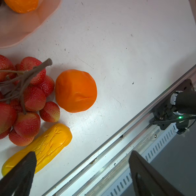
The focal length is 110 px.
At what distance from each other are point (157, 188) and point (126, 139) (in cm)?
24.6

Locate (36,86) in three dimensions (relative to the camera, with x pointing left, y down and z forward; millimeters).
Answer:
(101, -18, 166)

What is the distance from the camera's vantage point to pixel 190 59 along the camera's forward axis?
1.470ft

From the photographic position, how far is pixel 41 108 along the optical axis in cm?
16.1

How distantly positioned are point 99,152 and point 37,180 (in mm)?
143

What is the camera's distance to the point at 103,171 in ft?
0.890

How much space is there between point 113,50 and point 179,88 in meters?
0.263

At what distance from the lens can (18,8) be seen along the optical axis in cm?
15.5

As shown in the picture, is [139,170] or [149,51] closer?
[139,170]

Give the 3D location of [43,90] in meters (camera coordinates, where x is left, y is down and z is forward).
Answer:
(0.094, -0.012, 0.176)

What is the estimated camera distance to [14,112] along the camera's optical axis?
0.128 m

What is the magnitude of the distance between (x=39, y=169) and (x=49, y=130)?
0.058 metres

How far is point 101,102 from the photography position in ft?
0.890

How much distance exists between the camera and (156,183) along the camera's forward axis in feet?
0.227

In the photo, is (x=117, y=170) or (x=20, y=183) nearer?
(x=20, y=183)

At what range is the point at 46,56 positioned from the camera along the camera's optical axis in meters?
0.209

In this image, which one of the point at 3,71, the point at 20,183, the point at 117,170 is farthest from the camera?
the point at 117,170

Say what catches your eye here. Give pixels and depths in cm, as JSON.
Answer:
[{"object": "aluminium rail", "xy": [126, 134], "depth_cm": 31.0}, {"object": "yellow elongated plastic gourd", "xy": [45, 144], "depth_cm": 17.2}]
